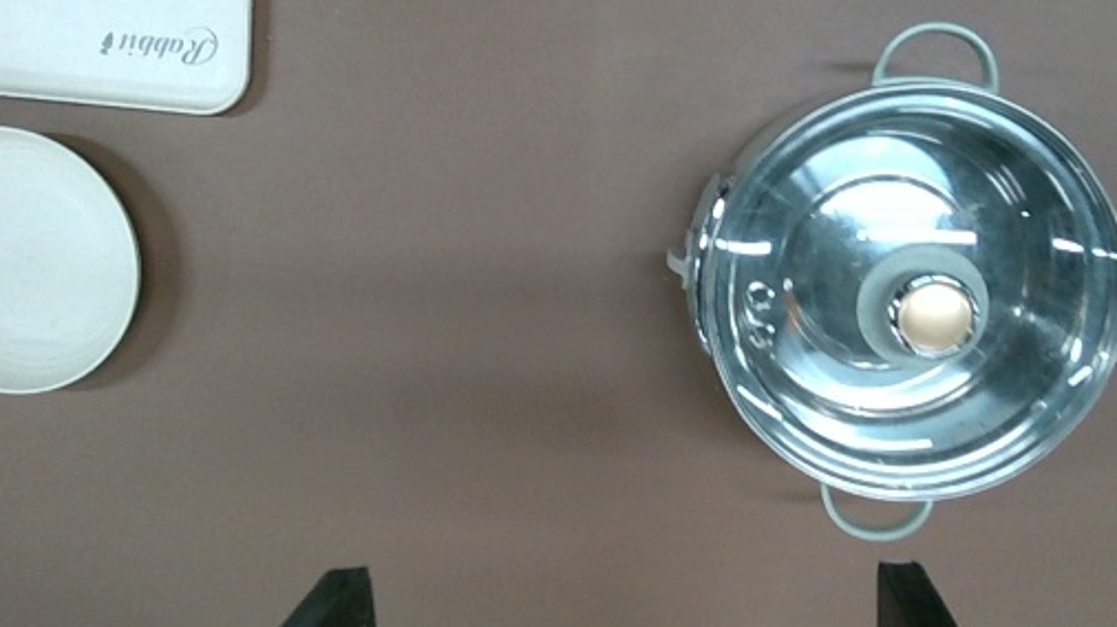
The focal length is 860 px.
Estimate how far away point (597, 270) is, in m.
0.63
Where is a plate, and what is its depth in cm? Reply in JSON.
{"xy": [51, 232], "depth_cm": 63.8}
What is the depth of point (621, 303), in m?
0.63
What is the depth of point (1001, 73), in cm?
59.8
